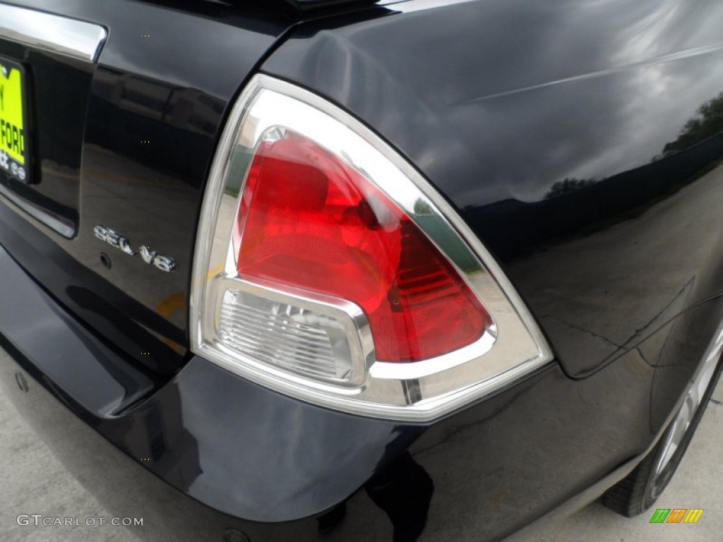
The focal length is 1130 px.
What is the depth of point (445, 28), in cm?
124.0
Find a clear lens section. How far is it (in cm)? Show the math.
Pixel: (284, 336)
Edge pixels: (221, 311), (351, 362)
Size in the image = √((351 − 221)² + (362 − 311)²) = 140 px
Physical size ≈ 15.4 cm
Depth = focal length × physical size / size in the image = 1130 × 15.4 / 140 = 124.3 cm
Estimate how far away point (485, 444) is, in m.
1.283
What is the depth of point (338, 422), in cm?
122.6
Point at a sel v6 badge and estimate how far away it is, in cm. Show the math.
Pixel: (130, 251)
Edge pixels: (92, 229), (175, 268)
Size in the image = √((175 − 92)² + (268 − 229)²) = 92 px
Physical size ≈ 11.3 cm
Depth = focal length × physical size / size in the image = 1130 × 11.3 / 92 = 138.8 cm
